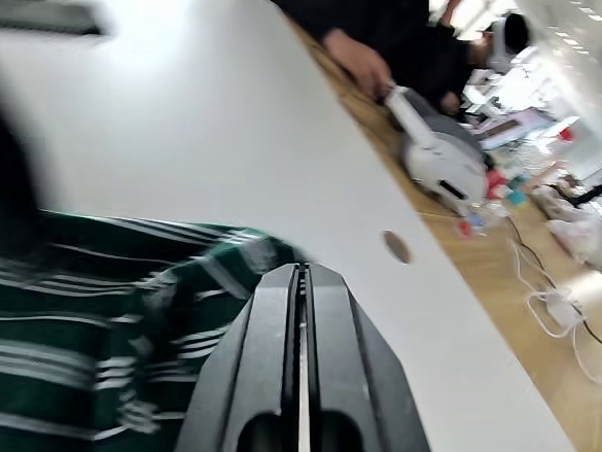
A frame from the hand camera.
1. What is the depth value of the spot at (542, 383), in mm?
371 millimetres
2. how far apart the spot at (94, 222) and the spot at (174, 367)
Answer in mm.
81 millimetres
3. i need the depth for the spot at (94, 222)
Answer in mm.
157 millimetres
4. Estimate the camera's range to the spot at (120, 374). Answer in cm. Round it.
13 centimetres
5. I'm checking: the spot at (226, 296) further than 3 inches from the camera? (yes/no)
yes
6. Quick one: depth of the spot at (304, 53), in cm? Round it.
64 centimetres
